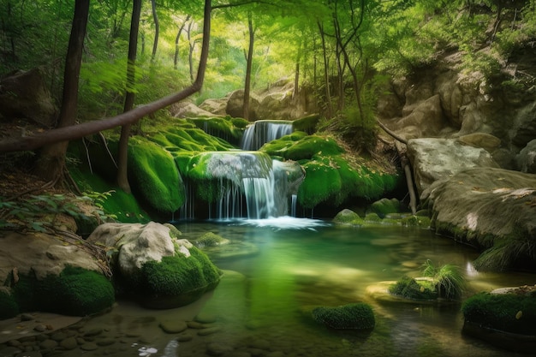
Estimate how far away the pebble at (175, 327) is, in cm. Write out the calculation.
Opposite edges: (159, 326), (187, 326)
Physical size ≈ 28.3 cm
Size in pixels = 187 - 159 = 28 px
Focal length ≈ 380 px
Depth = focal length * physical size / size in pixels = 380 * 28.3 / 28 = 384.1 cm
